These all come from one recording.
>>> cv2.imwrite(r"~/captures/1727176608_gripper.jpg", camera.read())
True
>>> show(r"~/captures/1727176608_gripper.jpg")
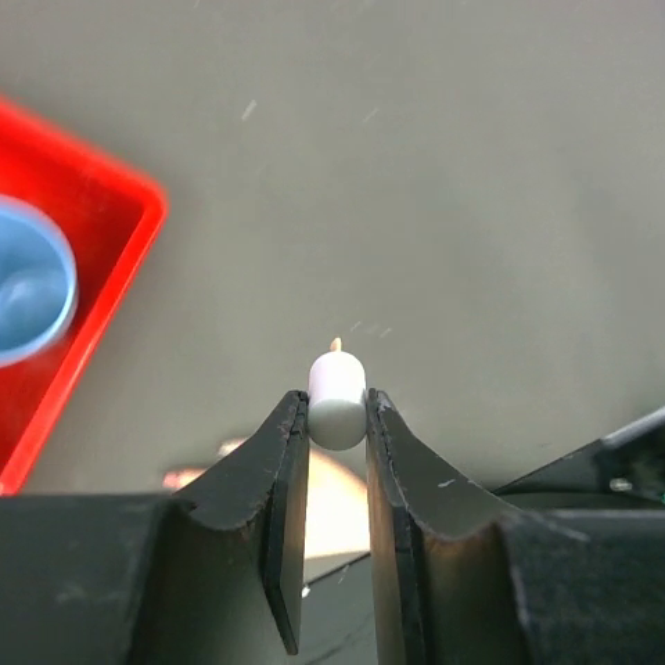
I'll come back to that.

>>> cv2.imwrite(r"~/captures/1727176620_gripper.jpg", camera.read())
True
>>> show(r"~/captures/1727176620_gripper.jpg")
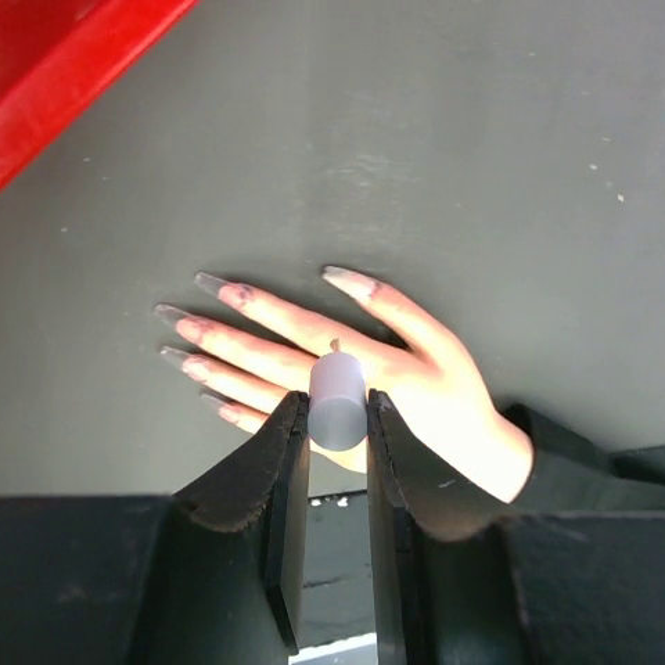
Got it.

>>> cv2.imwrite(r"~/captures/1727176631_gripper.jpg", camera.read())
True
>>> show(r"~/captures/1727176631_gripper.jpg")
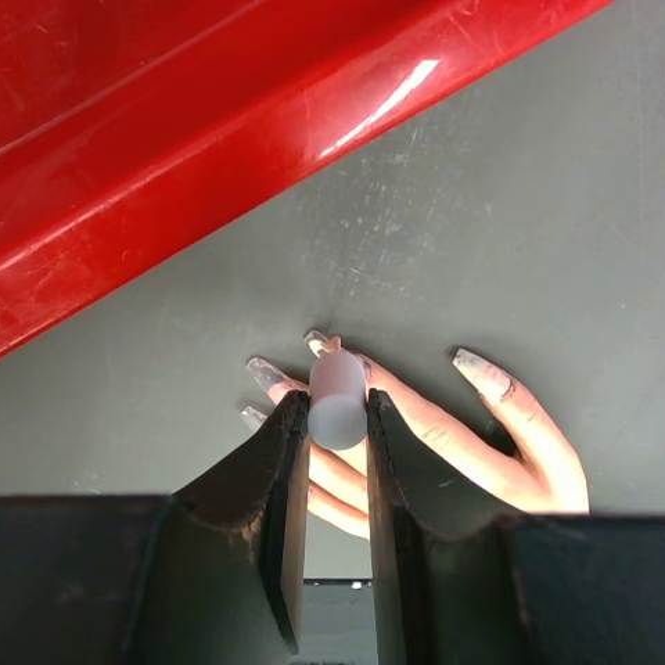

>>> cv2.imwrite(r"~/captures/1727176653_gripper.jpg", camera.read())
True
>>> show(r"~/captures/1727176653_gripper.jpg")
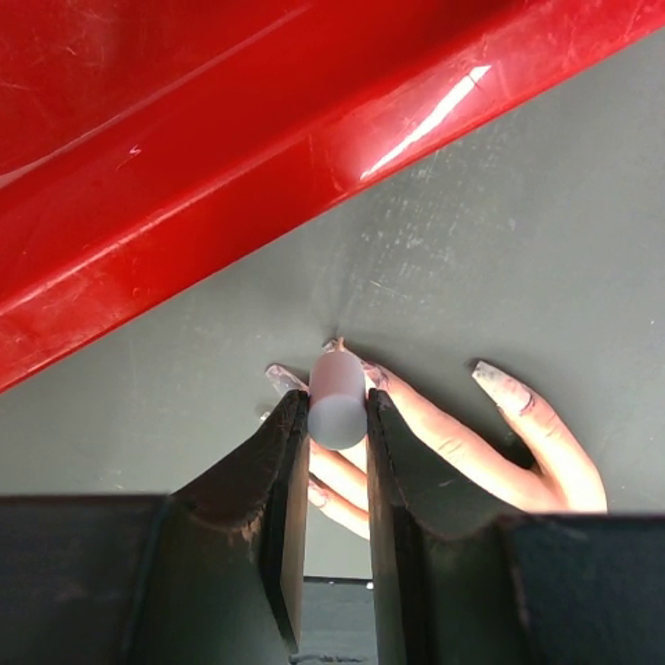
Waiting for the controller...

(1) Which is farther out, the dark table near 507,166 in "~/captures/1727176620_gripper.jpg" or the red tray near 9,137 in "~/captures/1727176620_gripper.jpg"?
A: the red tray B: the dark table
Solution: B
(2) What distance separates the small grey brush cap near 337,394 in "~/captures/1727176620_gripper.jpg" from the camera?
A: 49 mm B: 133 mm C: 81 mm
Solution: B
